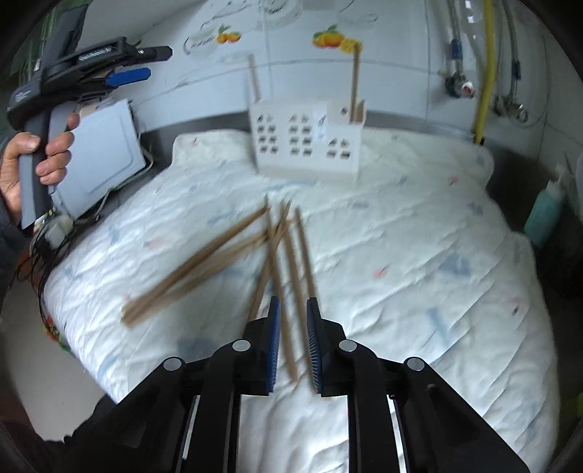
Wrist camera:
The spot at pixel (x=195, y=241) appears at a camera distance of 27.3 centimeters.
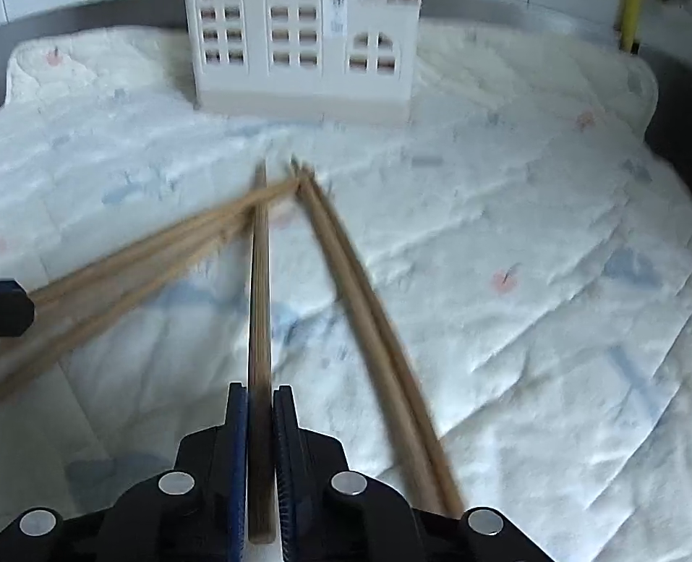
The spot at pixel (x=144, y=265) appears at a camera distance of 20.1 centimeters.
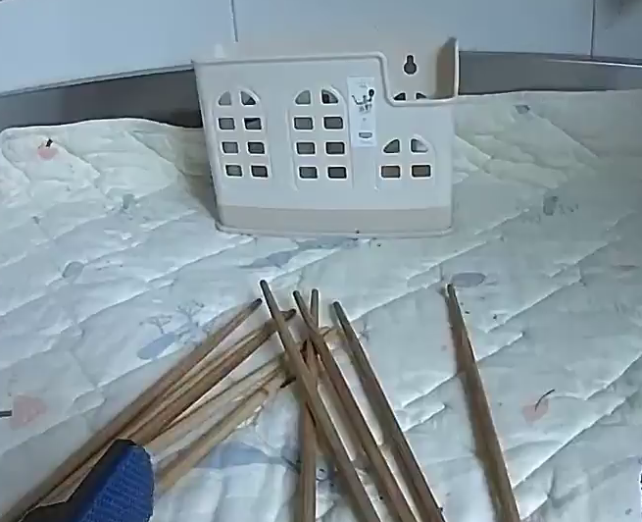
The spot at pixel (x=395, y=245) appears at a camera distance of 44.8 centimeters.
